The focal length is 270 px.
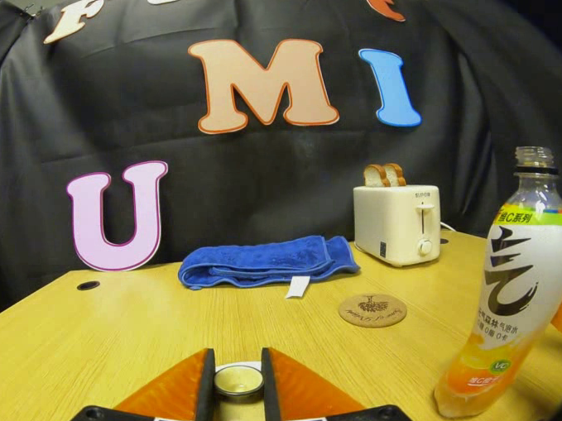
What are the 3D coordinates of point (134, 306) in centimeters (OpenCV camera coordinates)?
(-22.9, 17.0, 34.5)

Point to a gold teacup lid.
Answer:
(237, 381)

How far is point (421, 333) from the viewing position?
236mm

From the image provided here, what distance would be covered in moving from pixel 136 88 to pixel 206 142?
10.54 inches

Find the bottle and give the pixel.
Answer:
(513,289)

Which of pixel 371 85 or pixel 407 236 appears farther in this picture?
pixel 371 85

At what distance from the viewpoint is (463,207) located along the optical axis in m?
0.637

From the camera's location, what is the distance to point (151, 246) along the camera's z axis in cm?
57.9

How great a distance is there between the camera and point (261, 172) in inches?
24.81

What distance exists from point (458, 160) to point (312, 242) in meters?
0.516

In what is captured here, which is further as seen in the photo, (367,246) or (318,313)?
(367,246)

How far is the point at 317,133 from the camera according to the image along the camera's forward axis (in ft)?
2.084

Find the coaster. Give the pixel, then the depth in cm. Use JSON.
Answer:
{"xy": [372, 310], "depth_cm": 30.3}

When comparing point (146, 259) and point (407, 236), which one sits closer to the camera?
point (407, 236)

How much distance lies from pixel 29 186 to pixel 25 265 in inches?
10.01

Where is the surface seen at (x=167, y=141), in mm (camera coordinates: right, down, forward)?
(-270, -199, 589)

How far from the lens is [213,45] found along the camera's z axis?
21.75 inches

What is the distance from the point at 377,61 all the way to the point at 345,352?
80.0 centimetres

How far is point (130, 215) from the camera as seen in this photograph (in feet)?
1.969

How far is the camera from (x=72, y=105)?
1.702 feet
